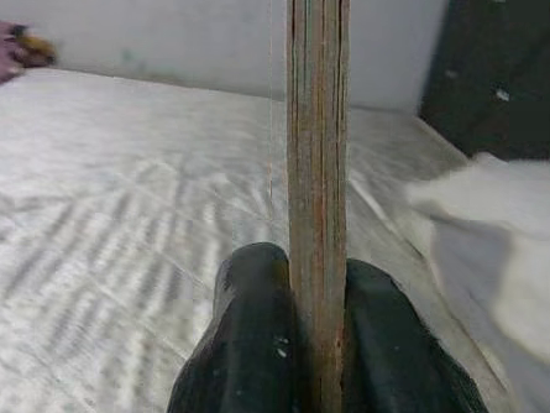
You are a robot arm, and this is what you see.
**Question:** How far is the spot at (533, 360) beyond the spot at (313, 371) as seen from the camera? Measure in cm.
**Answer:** 36.4 cm.

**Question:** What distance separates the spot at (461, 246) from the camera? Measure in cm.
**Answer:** 60.0 cm.

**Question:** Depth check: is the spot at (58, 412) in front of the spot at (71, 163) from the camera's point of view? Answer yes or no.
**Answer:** Yes.

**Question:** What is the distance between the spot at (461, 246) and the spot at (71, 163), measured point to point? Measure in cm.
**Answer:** 62.9 cm.

